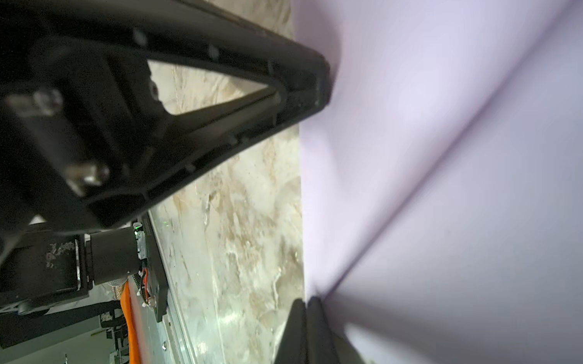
**Question:** What's the camera-distance offset of the spot at <177, 328> beyond the spot at <177, 146>? Answer in mm. Reply in plain English.
**Answer:** Depth difference is 220 millimeters.

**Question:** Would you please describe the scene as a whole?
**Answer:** A black robotic gripper is positioned at a smooth, pale lavender material that lies on a surface with a marbled cream and brown pattern. Further dark mechanical equipment and a bright orange item are visible toward the lower left.

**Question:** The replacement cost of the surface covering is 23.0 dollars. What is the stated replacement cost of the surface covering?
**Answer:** The stated replacement cost is 23.0 dollars.

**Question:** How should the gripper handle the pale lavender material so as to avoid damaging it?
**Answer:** It should pinch the material gently near an edge or fold and lift it slowly, without pulling sharply.

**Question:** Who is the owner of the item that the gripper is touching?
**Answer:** The photo does not show who owns it, so this cannot be determined.

**Question:** Work out how much farther the spot at <67, 140> lies from the camera than the sheet located at <504, 135> does. Answer in mm. Reply in plain English.
**Answer:** That's about 22 millimeters.

**Question:** How far away from the viewer does the spot at <233, 119> sit? Answer in mm. Reply in plain English.
**Answer:** Looks like 82 millimeters.

